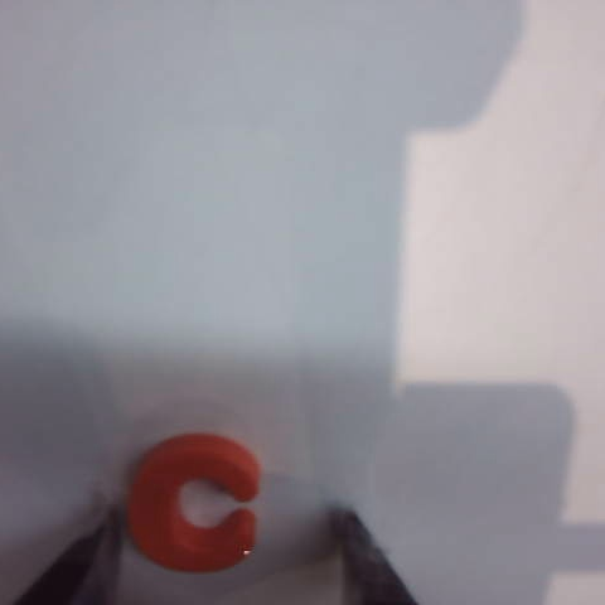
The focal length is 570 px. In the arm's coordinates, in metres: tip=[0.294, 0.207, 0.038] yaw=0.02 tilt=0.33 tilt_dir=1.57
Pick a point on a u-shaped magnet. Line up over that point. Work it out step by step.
U-shaped magnet: at (178, 545)
Where the gripper would land: (230, 509)
Offset right in the image: about -0.009 m
Offset up in the image: about -0.006 m
Image right, in the arm's axes = (cos(yaw), sin(yaw)) = (cos(0.02), sin(0.02)) = (1.000, 0.020)
Image up, in the arm's axes = (-sin(yaw), cos(yaw)) = (-0.020, 1.000)
Move = offset right * image right + offset up * image up = -0.009 * (1.000, 0.020) + (-0.006) * (-0.020, 1.000) = (-0.009, -0.006) m
Target = tip + move = (0.294, 0.207) + (-0.009, -0.006) = (0.285, 0.201) m
Distance to move = sqrt((-0.009)^2 + (-0.006)^2) = 0.011 m
Already lined up (within 0.02 m)? 0.011 < 0.02, so yes
